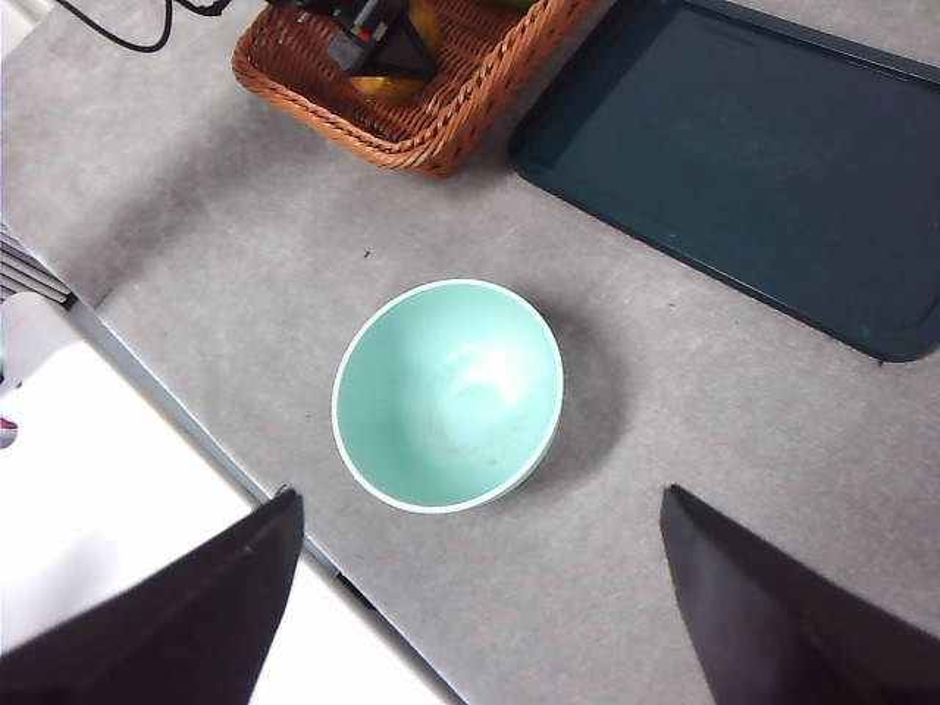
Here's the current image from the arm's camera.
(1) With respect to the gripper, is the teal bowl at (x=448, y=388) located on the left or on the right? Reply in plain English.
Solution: Looks like left.
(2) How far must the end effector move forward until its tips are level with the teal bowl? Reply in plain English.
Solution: I'd say 0.245 metres.
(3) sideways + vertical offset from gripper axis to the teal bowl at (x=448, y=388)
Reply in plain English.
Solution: Move the gripper 0.020 metres to the left and 0.087 metres down.
